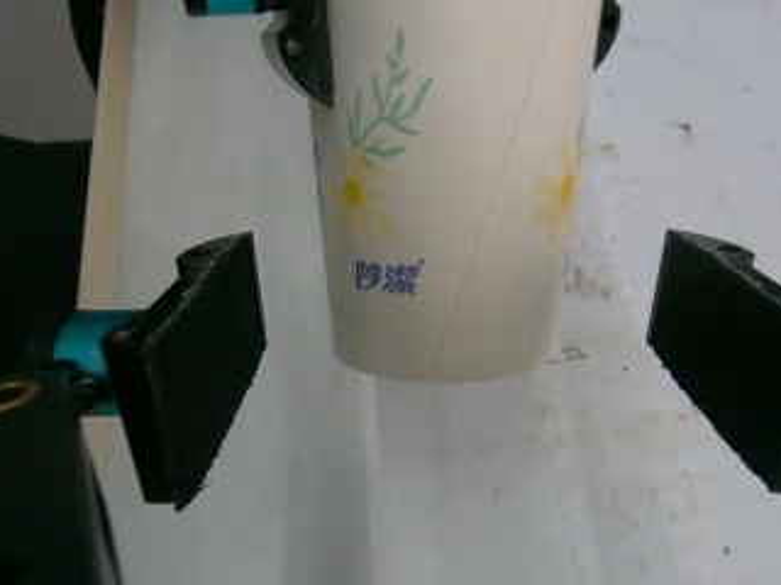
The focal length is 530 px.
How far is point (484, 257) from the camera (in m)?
0.099
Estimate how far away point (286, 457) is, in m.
0.170
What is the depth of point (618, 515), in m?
0.180
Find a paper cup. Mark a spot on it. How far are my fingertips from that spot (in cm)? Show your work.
Where the fingertips would meet: pixel (456, 322), depth ≈ 11.2 cm
Paper cup: pixel (447, 145), depth ≈ 9.1 cm
Ahead = object depth − fingertip depth = 9.1 − 11.2 = -2.1 cm
Right of the fingertips ≈ -0.3 cm
Down from the fingertips ≈ -3.2 cm
Distance = √(ahead² + right² + down²) = √((-2.1)² + (-0.3)² + (-3.2)²) = 3.8 cm
